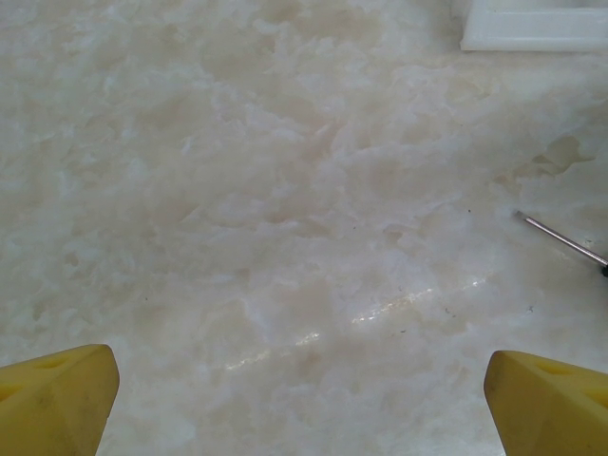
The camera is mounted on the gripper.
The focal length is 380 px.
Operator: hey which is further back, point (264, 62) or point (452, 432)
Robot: Point (264, 62).
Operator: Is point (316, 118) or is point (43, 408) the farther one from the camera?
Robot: Point (316, 118).
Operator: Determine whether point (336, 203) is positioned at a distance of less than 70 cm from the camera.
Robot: Yes.
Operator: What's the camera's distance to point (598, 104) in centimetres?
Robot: 30.3 cm.
